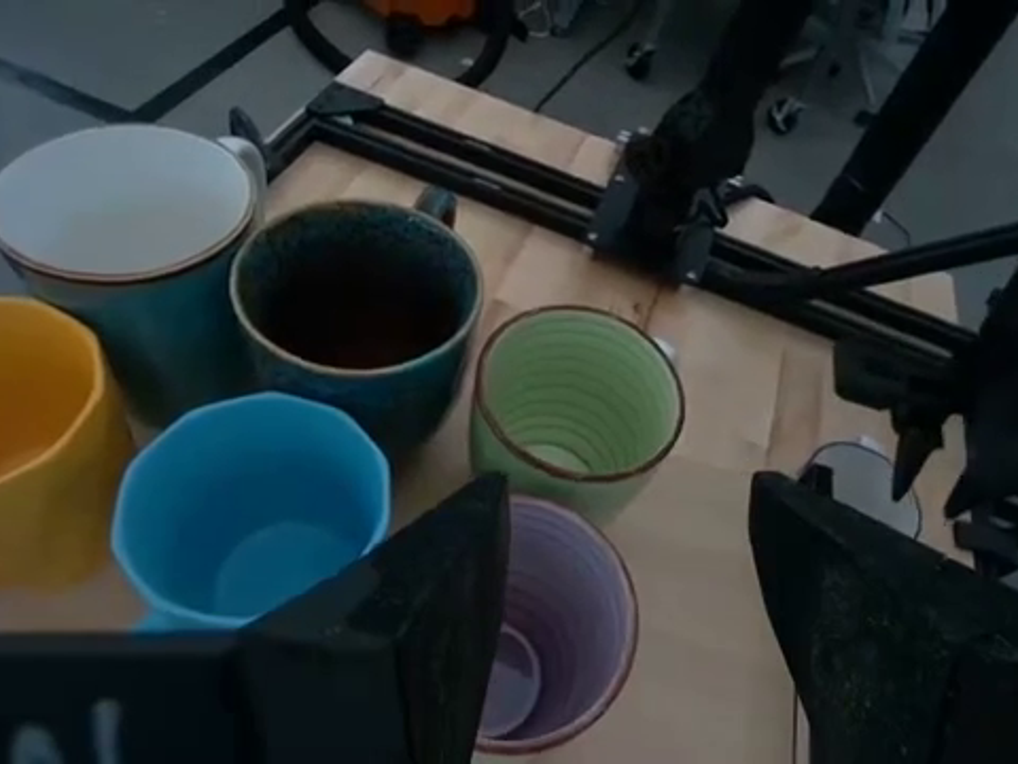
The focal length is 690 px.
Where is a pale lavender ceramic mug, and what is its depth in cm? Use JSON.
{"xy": [569, 616], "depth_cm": 26.7}
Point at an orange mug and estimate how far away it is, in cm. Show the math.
Pixel: (13, 444)
Endpoints: (13, 298), (13, 584)
Span in the image = 584 - 298 = 286 px
Actual span ≈ 11.3 cm
Depth = focal length × actual span / span in the image = 690 × 11.3 / 286 = 27.3 cm
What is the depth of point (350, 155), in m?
0.715
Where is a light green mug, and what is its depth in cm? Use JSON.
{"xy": [580, 400], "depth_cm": 33.1}
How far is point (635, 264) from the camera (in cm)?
71.4
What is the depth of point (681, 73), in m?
2.761
